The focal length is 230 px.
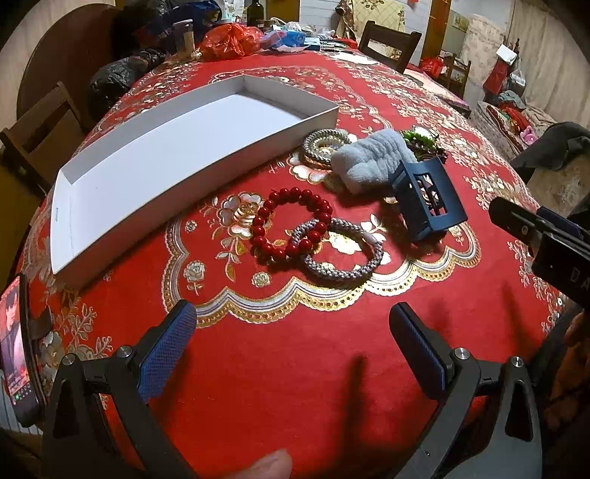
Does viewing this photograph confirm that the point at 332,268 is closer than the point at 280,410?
No

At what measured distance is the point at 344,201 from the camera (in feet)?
0.643

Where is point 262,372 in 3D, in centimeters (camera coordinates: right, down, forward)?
(-1.9, 7.8, 11.9)

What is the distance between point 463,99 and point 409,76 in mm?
1534

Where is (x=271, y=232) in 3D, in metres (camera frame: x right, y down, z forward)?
(-0.018, -0.005, 0.175)

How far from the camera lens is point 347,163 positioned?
187mm

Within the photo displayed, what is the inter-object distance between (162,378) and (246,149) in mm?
179

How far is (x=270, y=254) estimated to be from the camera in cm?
15.8

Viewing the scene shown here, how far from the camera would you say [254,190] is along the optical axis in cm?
20.0

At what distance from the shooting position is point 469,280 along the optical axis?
0.155 meters

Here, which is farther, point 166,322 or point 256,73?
point 256,73

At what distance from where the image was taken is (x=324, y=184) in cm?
20.7

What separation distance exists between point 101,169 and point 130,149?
2.05 inches

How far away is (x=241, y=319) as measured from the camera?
5.40 inches

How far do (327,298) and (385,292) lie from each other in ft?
0.136

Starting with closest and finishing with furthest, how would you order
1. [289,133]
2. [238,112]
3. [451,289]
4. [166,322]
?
[166,322] < [451,289] < [289,133] < [238,112]

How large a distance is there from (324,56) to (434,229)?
0.734 metres

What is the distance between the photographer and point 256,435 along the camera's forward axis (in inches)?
3.78

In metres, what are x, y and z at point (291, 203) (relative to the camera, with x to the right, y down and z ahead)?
(-0.003, -0.030, 0.192)

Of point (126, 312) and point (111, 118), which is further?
point (111, 118)

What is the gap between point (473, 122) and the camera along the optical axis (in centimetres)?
191.0

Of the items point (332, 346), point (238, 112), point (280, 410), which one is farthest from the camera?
point (238, 112)

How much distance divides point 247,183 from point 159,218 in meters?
0.085
